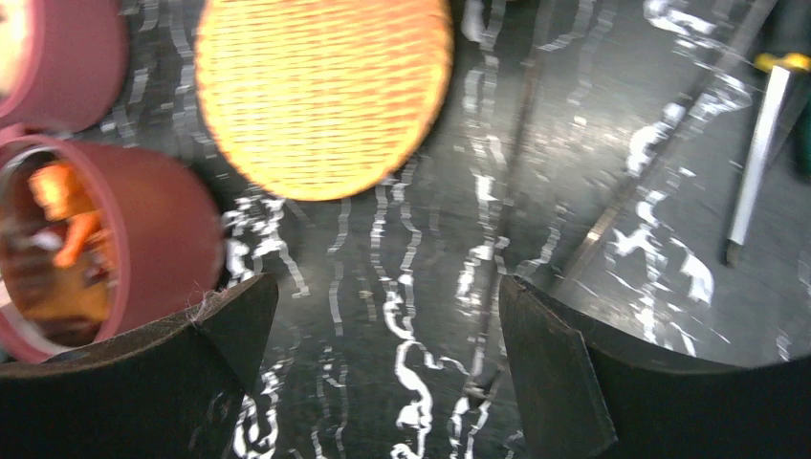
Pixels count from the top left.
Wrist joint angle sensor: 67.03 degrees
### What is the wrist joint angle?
The wrist joint angle is 67.03 degrees.

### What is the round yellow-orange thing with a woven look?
It looks like a woven coaster or mat.

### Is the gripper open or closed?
It is open.

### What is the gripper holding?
Nothing.

### What's the range from the camera to the screwdriver at (760, 163)? I need it in cm. Digits only.
21.1

